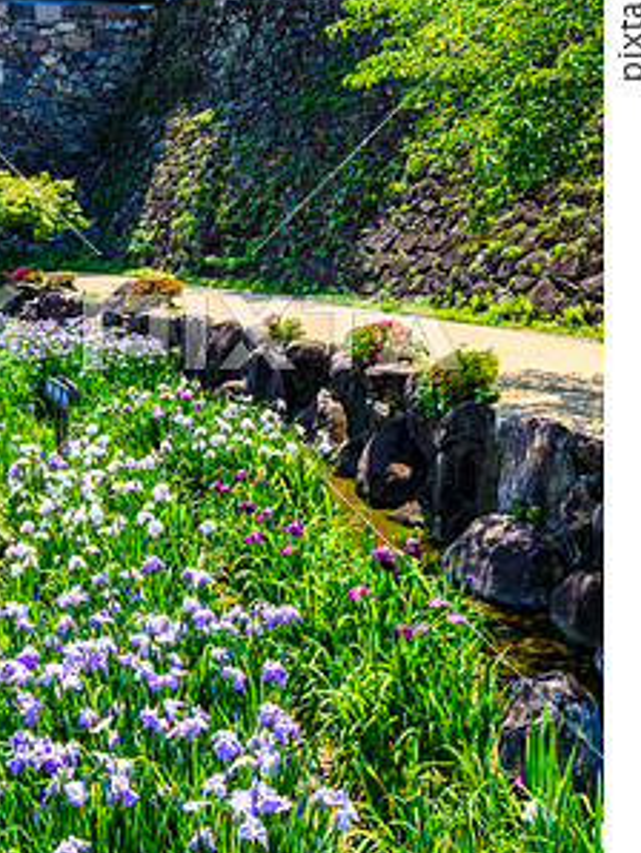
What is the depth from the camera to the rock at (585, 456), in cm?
462.3
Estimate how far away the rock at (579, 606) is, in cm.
416.8
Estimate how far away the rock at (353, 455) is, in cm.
692.6
